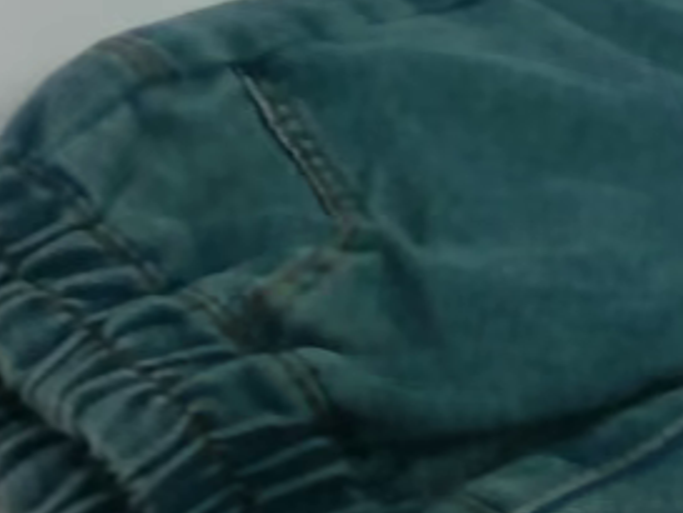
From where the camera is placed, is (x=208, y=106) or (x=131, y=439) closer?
(x=131, y=439)

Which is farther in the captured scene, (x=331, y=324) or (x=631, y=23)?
(x=631, y=23)

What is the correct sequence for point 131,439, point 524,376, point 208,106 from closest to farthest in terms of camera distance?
point 131,439
point 524,376
point 208,106

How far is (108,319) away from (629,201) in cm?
15.4

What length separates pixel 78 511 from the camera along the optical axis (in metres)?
0.27

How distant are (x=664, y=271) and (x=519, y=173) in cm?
4.7

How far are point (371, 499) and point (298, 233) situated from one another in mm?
80

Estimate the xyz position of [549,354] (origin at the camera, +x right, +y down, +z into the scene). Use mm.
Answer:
(44, 21, 324)

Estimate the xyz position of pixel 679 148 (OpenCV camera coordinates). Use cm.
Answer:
(9.1, -2.9, 41.7)

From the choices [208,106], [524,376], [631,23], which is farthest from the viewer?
[631,23]

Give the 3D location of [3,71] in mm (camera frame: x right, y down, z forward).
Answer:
(-82, -45, 374)

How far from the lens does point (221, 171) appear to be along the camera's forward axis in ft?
1.16

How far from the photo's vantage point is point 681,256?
1.218 ft

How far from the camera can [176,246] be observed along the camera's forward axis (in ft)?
1.06

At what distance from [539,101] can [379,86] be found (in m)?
0.05

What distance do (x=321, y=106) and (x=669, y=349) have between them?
10.9cm

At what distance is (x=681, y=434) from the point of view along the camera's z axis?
310 mm

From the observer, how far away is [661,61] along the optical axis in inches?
17.75

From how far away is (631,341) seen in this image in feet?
1.09

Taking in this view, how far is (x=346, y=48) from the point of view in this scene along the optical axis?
1.335ft

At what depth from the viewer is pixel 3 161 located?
12.80 inches

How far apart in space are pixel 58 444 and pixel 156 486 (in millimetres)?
23
